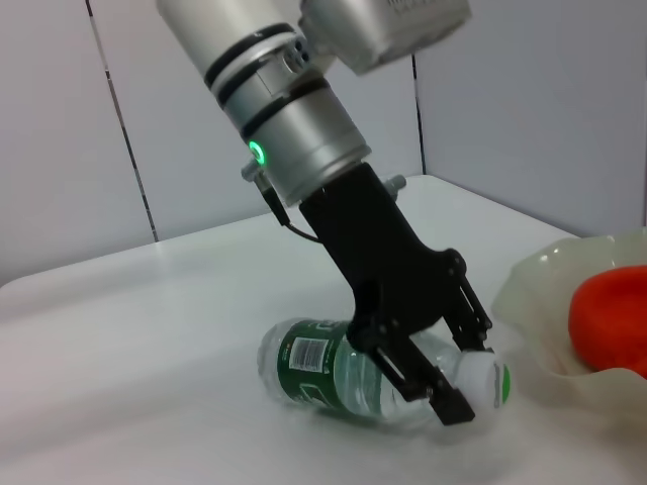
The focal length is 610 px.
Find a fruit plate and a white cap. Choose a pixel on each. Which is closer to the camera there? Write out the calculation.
Fruit plate: pixel (533, 300), depth ≈ 45.2 cm
White cap: pixel (481, 381), depth ≈ 31.6 cm
Depths: 31.6 < 45.2
Answer: white cap
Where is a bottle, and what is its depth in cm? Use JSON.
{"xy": [308, 363], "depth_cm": 39.9}
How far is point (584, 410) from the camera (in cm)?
39.6
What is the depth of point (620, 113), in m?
0.544
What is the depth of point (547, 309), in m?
0.457
